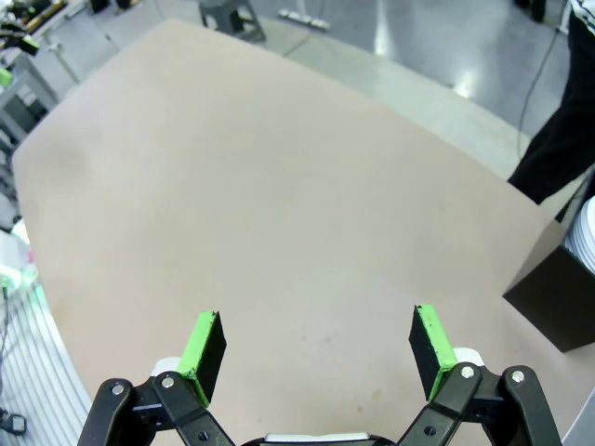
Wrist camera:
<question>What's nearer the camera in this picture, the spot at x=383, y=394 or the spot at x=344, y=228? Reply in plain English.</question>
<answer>The spot at x=383, y=394 is the nearer one.</answer>
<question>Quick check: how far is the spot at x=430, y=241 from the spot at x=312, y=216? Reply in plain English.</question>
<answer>I get 148 mm.</answer>
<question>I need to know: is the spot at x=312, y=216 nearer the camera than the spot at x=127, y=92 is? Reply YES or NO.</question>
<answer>YES</answer>
